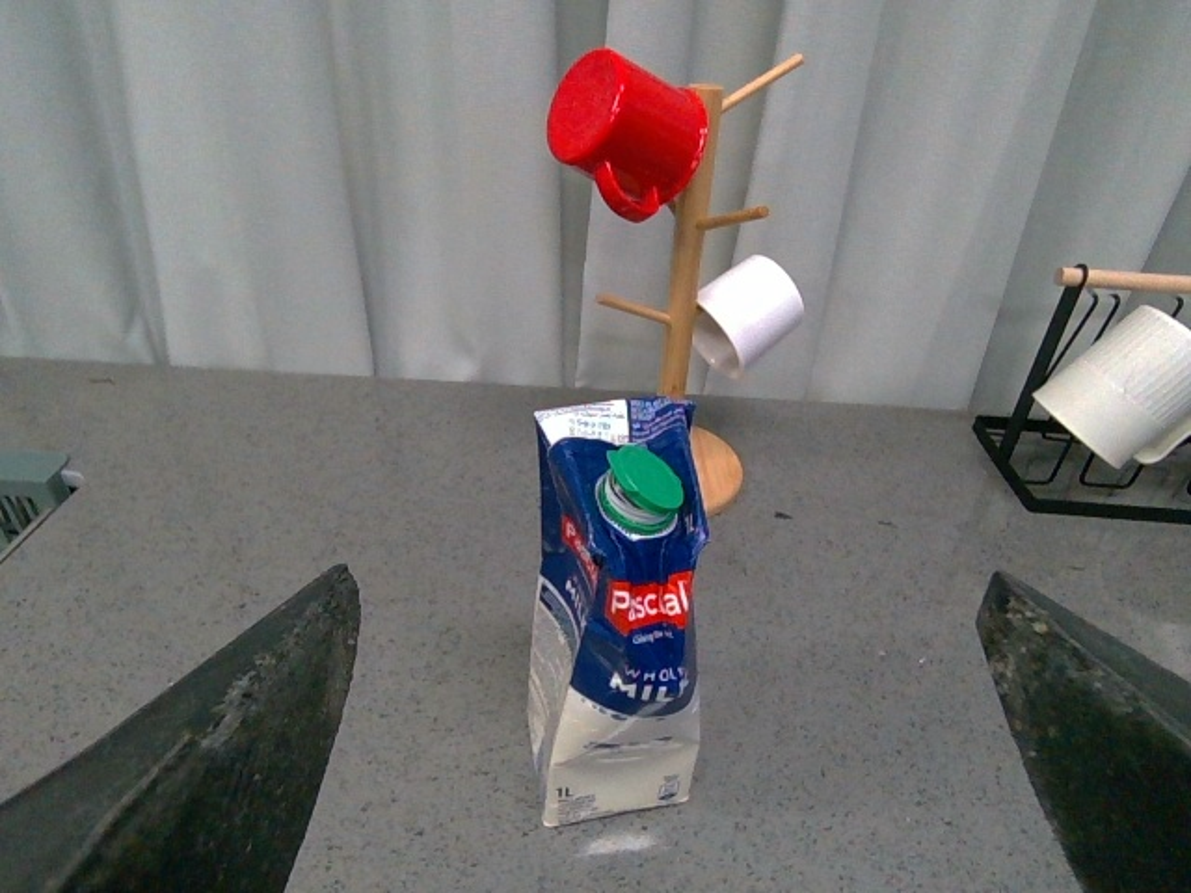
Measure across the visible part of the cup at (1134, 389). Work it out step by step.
Physical span ≈ 9.7 cm
Edges: (1094, 342), (1179, 441)
Span in pixels = √((1179 - 1094)² + (441 - 342)²) = 130 px
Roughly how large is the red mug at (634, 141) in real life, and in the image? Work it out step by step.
Physical span ≈ 9.0 cm
Edges: (554, 102), (693, 170)
Span in pixels = √((693 - 554)² + (170 - 102)²) = 155 px
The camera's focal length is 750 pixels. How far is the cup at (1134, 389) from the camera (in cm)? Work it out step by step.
Distance from the camera = focal length × physical span / span in pixels = 750 × 9.7 / 130 = 56.0 cm
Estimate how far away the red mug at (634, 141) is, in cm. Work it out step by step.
Distance from the camera = focal length × physical span / span in pixels = 750 × 9.0 / 155 = 43.5 cm
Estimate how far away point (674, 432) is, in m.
0.293
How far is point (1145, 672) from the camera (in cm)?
7.7
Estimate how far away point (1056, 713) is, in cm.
8.5
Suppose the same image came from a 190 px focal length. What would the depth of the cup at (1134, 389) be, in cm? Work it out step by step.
Distance from the camera = focal length × physical span / span in pixels = 190 × 9.7 / 130 = 14.2 cm
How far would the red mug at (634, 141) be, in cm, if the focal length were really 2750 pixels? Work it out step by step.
Distance from the camera = focal length × physical span / span in pixels = 2750 × 9.0 / 155 = 159.7 cm
